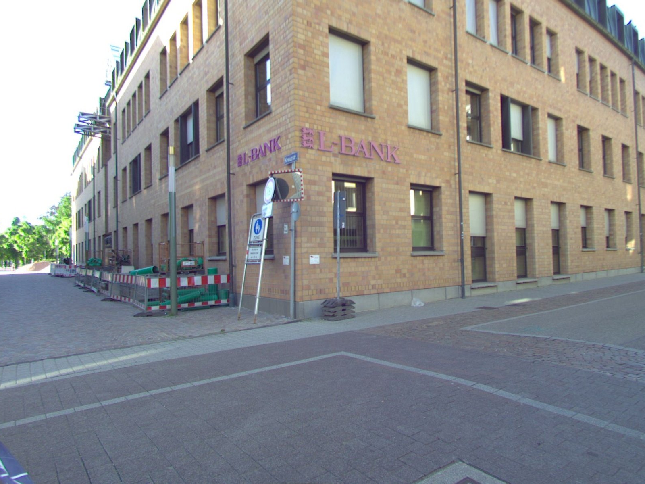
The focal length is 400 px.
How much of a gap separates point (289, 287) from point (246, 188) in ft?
11.4

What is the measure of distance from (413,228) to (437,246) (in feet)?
5.05

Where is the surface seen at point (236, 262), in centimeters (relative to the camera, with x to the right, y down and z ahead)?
(-262, 60, 1212)

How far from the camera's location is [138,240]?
873 inches

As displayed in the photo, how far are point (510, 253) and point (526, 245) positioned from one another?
2.08 metres

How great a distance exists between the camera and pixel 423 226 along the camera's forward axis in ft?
43.9

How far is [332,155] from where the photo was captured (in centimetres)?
1024

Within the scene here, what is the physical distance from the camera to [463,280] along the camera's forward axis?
13.4m

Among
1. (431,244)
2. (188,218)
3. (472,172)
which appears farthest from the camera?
(188,218)

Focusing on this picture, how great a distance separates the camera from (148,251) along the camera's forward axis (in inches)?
834

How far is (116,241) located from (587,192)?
27.4 meters

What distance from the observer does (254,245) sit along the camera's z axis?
11.7m

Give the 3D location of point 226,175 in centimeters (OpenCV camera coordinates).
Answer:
(-305, -205, 1265)

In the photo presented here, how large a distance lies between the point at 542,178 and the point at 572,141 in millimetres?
3608

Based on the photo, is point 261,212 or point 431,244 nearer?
point 261,212

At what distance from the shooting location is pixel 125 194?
26.1m

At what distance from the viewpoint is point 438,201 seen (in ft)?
42.9

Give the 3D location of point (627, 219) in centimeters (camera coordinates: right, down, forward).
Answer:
(1769, -128, 2418)

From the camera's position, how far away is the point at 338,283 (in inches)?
402

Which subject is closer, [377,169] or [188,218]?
[377,169]

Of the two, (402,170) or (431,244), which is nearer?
(402,170)

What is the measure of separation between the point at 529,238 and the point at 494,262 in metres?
3.11

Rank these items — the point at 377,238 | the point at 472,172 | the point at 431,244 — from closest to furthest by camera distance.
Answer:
1. the point at 377,238
2. the point at 431,244
3. the point at 472,172
